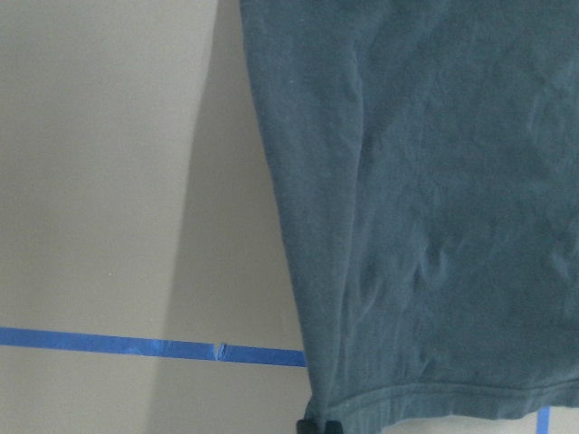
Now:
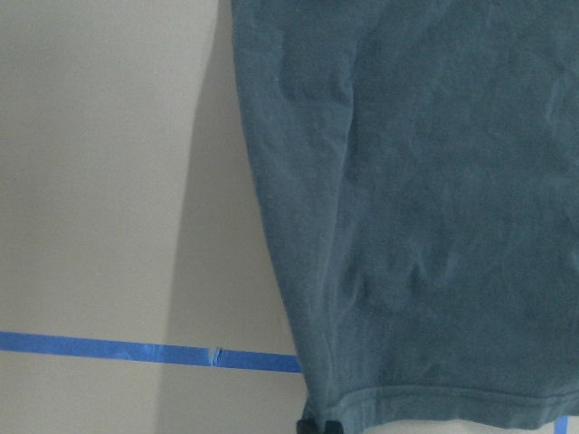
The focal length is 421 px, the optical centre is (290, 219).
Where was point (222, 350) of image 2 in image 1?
[226, 345]
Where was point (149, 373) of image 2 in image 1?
[158, 368]
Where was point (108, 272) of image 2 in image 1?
[117, 273]
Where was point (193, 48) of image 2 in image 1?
[195, 60]
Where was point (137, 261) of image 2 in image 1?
[145, 262]
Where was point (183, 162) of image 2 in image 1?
[187, 168]
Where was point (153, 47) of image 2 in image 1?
[158, 59]
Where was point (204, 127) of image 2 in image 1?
[207, 134]
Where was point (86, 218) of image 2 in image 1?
[96, 222]
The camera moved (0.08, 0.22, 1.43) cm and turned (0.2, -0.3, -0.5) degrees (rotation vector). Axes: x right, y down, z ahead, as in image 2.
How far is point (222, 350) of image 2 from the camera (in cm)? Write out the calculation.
Same point in image 1: (226, 345)
Lens distortion: small
With the camera's turn undone = (226, 345) rotated by (-0.2, 0.3, 0.5) degrees = (227, 346)
Disparity in x = 227 − 222 = 5 px, too small to triangulate
Depth ≈ 23.9 cm
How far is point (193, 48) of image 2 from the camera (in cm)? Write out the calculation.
Same point in image 1: (195, 60)
Lens distortion: small
With the camera's turn undone = (195, 60) rotated by (-0.2, 0.3, 0.5) degrees = (199, 61)
Disparity in y = 61 − 48 = 13 px
Pixels from centre = 61 − 219 = -158 px
Depth = (focal length × move down − pixels from centre × move ahead) ÷ disparity = (421 × 0.22 − (-158) × 1.43) ÷ 13 = (92.62 − (-225.94)) ÷ 13 = 318.56 ÷ 13 = 24.5 cm
